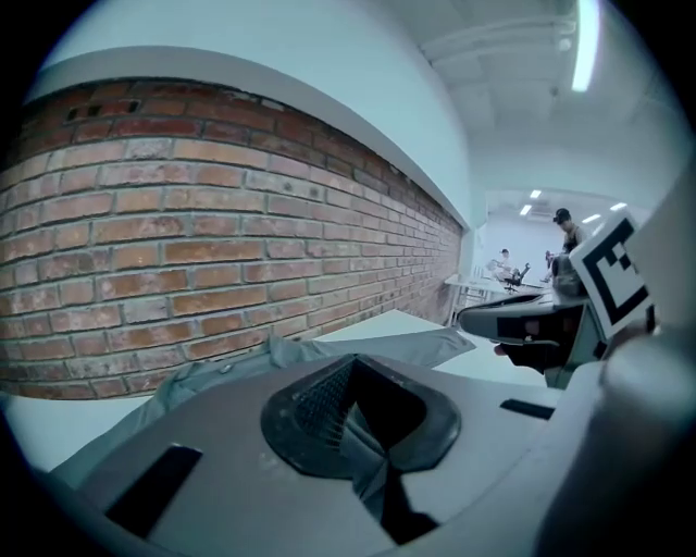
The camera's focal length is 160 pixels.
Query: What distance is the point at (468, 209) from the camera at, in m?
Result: about 1.728 m
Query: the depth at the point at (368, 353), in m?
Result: about 0.413 m
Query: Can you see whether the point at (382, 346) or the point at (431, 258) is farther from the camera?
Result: the point at (431, 258)
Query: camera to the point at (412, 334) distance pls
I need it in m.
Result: about 0.508 m
